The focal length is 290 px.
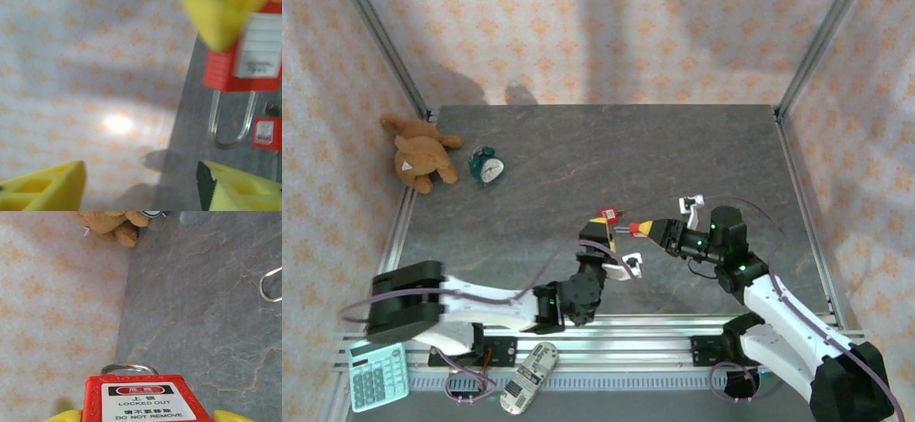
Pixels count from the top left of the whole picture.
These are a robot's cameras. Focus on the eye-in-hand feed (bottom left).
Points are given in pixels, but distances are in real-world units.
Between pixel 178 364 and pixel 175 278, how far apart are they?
0.143 metres

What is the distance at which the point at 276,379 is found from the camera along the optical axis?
259mm

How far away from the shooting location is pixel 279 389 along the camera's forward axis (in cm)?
25.4

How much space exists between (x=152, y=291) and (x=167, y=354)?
0.149 metres

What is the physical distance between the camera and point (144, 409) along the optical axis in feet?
0.278

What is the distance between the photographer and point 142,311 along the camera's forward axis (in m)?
0.606

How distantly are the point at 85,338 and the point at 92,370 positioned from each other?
88mm

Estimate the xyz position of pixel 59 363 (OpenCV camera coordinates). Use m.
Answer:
(-0.210, 0.121, 0.766)

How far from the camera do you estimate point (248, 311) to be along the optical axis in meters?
0.307

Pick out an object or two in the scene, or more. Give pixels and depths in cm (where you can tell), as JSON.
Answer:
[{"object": "bench", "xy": [248, 335], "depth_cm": 30.1}, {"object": "shackle", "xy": [128, 367]}]

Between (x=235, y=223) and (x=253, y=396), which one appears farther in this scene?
(x=235, y=223)

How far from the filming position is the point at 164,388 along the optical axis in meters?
0.098

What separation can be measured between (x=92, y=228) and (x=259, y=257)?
454mm

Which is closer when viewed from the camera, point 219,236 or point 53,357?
point 219,236

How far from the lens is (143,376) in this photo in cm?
10.7

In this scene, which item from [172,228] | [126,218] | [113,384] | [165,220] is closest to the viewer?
[113,384]

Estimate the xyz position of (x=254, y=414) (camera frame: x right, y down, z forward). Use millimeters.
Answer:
(110, 95, 279)

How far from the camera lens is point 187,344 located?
0.415m
